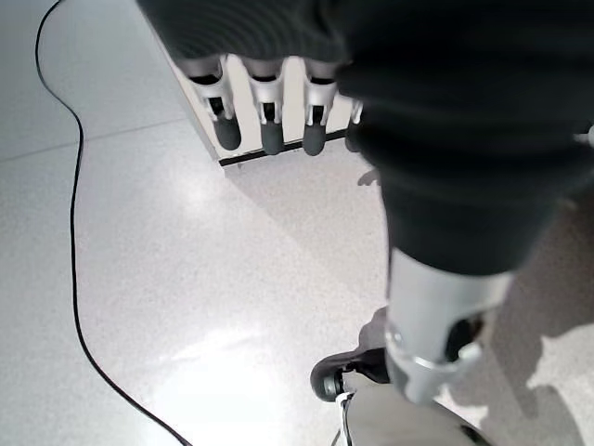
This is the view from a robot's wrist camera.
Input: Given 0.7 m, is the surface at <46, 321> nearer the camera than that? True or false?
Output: true
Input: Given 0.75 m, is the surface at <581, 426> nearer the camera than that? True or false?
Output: true
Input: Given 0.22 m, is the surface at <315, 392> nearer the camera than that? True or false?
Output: false
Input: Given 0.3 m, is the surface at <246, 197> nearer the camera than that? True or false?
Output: false
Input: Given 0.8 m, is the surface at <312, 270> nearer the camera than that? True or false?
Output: true
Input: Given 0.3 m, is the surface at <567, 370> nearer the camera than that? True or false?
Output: false
